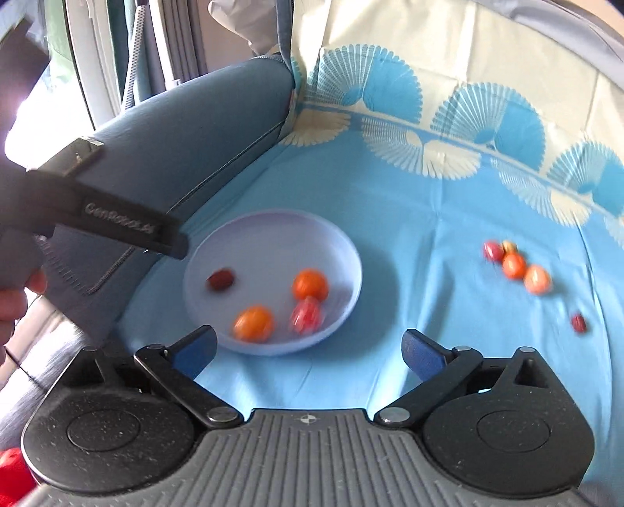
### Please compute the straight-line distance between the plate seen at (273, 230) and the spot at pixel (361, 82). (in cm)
40.8 centimetres

